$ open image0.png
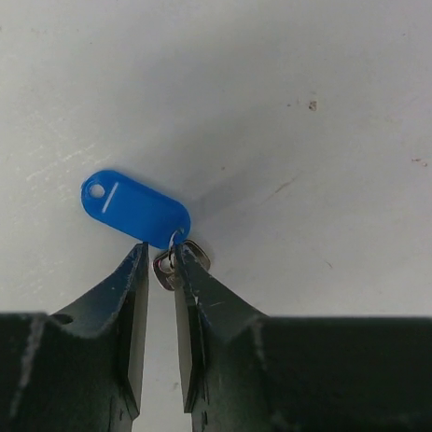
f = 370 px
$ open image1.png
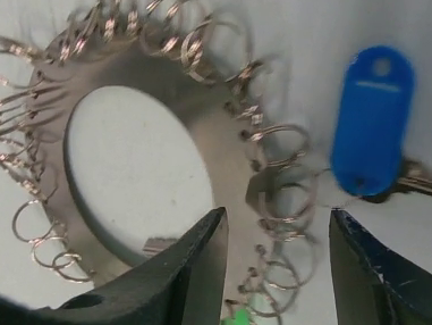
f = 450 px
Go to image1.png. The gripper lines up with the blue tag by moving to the right.
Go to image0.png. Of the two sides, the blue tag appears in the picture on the left.
